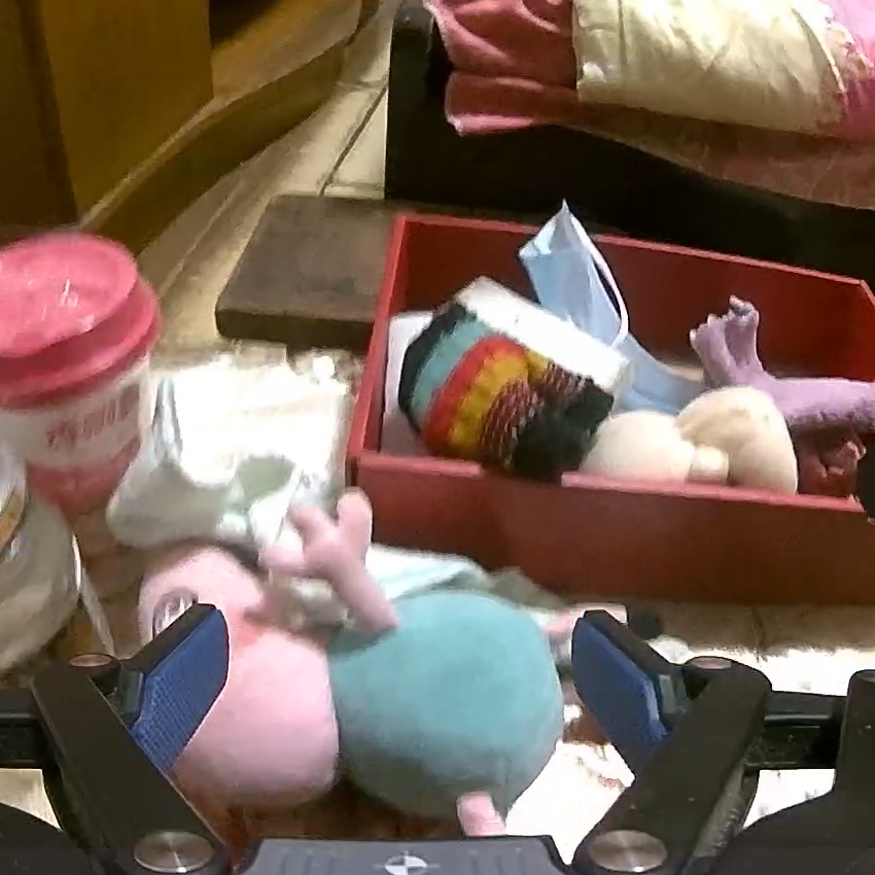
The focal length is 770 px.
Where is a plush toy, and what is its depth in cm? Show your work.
Location: (444, 679)
Edges: (341, 751), (455, 592)
Span in the image = √((455 − 341)² + (751 − 592)²) = 196 px
Actual span ≈ 6.1 cm
Distance from the camera = focal length × actual span / span in the image = 770 × 6.1 / 196 = 24.0 cm
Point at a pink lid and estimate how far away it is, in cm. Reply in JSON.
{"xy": [55, 312], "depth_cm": 22.8}
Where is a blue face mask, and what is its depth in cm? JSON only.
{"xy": [569, 275], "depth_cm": 37.6}
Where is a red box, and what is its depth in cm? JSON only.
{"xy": [587, 535], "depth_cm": 29.9}
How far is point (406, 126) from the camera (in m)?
0.522
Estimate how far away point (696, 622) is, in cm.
32.0
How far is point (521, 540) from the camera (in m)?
0.305
